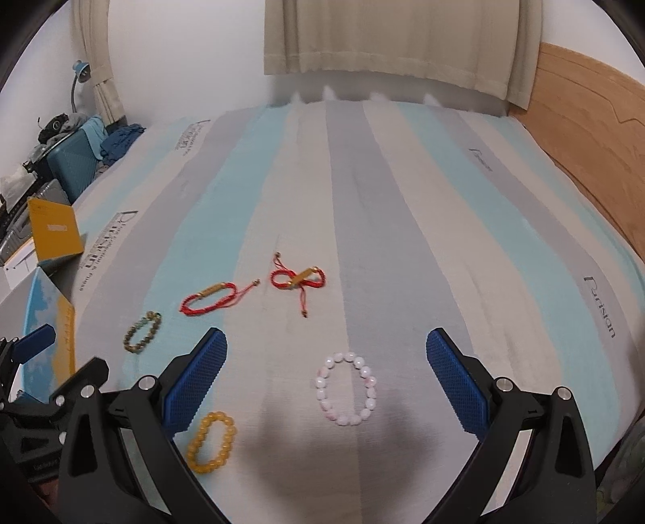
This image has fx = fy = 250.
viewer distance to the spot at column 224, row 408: 211 mm.
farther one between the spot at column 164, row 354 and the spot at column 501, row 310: The spot at column 501, row 310.
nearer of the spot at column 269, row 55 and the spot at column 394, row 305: The spot at column 394, row 305.
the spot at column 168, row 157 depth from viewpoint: 691 mm.
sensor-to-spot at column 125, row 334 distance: 255 mm.
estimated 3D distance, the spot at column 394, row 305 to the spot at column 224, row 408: 233 mm.
